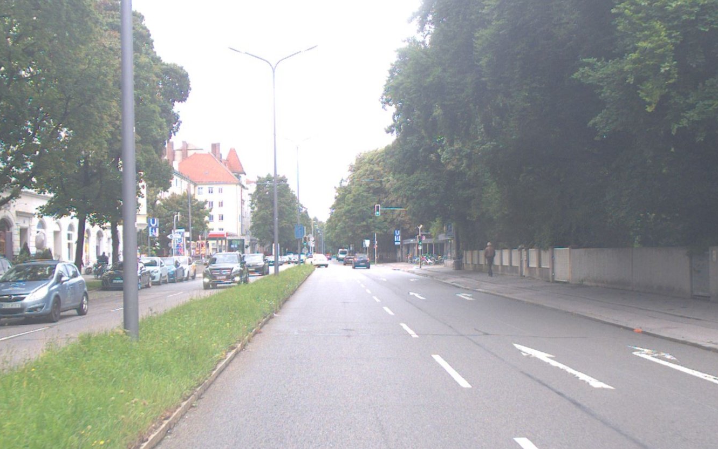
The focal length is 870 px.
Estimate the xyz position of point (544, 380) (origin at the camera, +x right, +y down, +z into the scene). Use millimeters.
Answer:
(2268, 1820, 10643)

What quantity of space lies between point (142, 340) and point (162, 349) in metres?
0.35

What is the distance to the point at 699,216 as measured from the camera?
28.2 m

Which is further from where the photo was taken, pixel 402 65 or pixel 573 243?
pixel 573 243

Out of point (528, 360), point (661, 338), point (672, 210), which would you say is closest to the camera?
point (528, 360)

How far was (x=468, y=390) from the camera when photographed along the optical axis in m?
9.93

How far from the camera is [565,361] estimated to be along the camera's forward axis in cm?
1271

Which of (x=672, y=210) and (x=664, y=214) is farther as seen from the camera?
(x=664, y=214)

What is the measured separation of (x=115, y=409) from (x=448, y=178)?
5168 cm

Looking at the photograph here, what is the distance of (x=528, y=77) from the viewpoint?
953 inches

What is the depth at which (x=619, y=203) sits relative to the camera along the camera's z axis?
25.0m

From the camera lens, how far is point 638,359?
1307 cm

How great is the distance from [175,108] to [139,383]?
4714cm

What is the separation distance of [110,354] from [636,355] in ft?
26.5

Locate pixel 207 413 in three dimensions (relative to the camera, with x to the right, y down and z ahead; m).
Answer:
(-1.48, 1.75, 8.45)

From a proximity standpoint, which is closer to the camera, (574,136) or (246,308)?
(246,308)

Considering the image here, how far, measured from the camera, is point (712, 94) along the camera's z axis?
54.9 ft

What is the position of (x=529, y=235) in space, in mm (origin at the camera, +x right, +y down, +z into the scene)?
(9539, 602, 48844)

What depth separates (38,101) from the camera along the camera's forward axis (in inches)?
1320

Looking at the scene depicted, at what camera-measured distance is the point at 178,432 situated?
7.48 meters

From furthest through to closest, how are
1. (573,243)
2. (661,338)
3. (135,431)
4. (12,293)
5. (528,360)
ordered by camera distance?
(573,243), (12,293), (661,338), (528,360), (135,431)

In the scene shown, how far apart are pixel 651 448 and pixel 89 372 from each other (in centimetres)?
508

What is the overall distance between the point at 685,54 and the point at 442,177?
40.1 m
